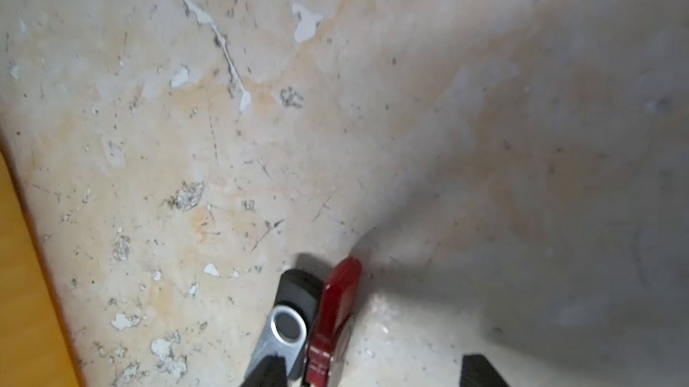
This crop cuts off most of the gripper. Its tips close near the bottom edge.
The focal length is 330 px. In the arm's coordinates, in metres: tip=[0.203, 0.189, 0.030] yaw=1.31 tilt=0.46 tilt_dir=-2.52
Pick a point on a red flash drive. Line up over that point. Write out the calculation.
Red flash drive: at (330, 334)
Where the gripper would land: (382, 328)
Offset right in the picture ~ -0.013 m
Offset up in the picture ~ 0.004 m
Picture right, in the arm's axes = (cos(yaw), sin(yaw)) = (cos(1.31), sin(1.31)) = (0.258, 0.966)
Picture up, in the arm's axes = (-sin(yaw), cos(yaw)) = (-0.966, 0.258)
Move = offset right * picture right + offset up * picture up = -0.013 * (0.258, 0.966) + 0.004 * (-0.966, 0.258) = (-0.007, -0.012) m
Target = tip + move = (0.203, 0.189) + (-0.007, -0.012) = (0.196, 0.177) m
Length of the move = sqrt((-0.007)**2 + (-0.012)**2) = 0.014 m
Lined up before moving (within 0.02 m)? 0.014 < 0.02, so yes
